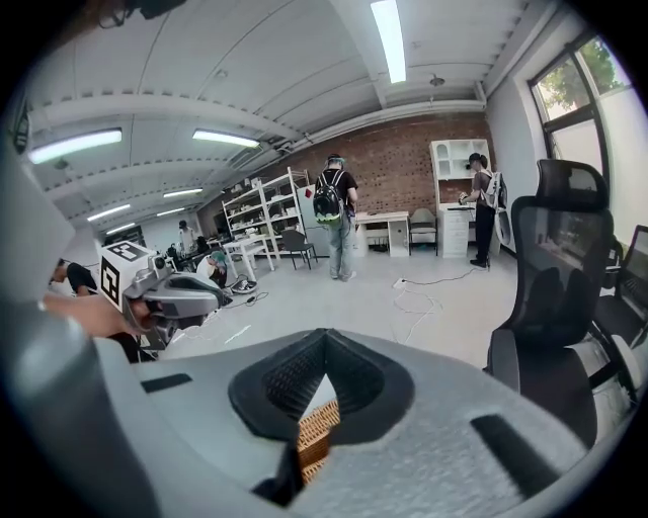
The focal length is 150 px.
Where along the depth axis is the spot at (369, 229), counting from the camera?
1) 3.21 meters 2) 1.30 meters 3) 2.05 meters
1
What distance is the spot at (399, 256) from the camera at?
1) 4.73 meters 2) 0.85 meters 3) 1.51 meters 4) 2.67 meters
4
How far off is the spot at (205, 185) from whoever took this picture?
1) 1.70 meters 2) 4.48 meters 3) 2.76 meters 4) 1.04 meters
2
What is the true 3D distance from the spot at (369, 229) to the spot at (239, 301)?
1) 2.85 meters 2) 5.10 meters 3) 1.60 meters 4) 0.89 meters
1
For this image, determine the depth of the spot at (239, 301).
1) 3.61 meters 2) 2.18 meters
2
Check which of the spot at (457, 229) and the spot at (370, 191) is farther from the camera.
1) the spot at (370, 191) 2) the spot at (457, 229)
1
